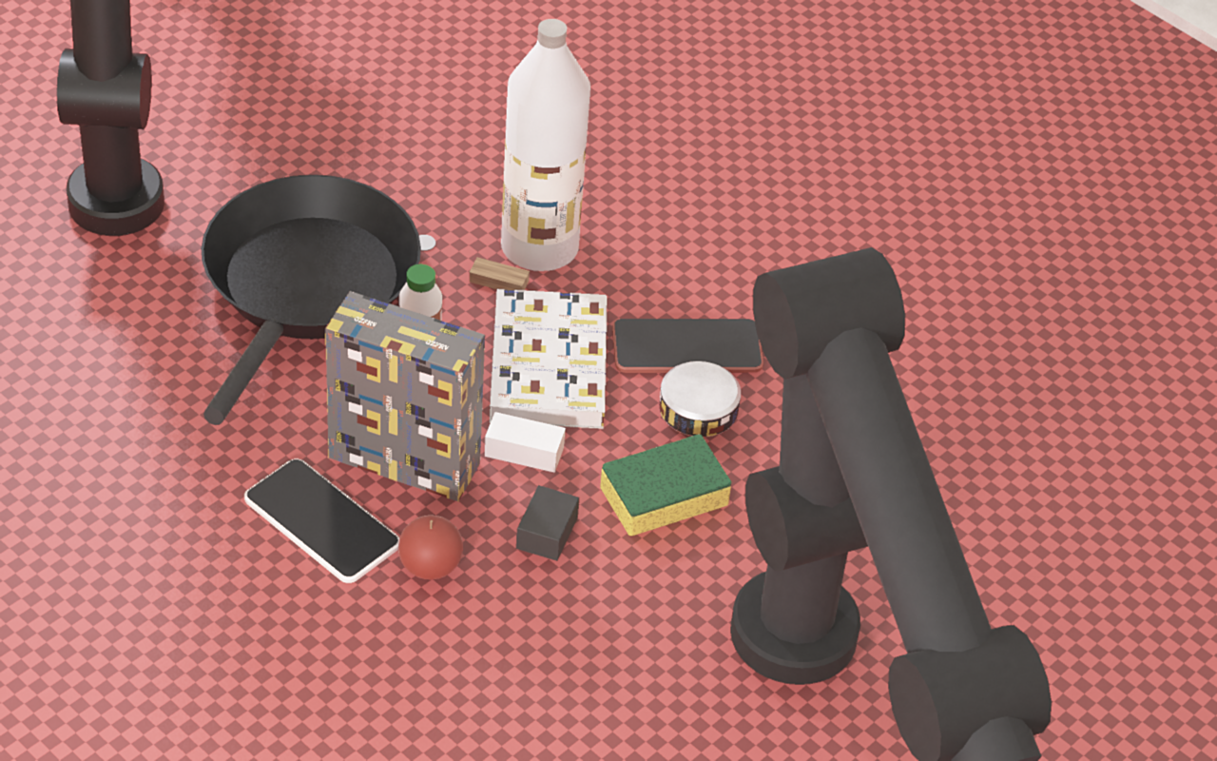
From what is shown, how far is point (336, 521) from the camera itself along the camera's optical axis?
265.8cm

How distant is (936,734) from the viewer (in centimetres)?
216.9

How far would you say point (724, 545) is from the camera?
267.9cm

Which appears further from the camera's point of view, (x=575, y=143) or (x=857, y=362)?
(x=575, y=143)

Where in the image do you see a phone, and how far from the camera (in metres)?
[685,344], 2.862 metres

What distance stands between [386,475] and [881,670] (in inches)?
21.55

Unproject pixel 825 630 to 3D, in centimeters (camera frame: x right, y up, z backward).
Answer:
(21.1, -24.3, -255.4)

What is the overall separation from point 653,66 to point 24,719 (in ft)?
3.853

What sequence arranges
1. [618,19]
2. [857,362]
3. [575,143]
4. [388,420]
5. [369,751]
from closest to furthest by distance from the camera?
[857,362], [369,751], [388,420], [575,143], [618,19]

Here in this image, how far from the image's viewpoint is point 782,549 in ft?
7.946

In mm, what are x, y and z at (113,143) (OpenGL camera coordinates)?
(-539, 259, -2862)

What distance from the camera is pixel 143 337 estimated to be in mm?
2831

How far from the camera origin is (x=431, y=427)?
2632 millimetres

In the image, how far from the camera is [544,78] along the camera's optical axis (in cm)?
276.0

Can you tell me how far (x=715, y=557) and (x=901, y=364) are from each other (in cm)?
35.5

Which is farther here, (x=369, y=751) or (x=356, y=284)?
(x=356, y=284)

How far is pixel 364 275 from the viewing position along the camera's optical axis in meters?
2.911

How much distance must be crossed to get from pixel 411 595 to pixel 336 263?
18.81 inches
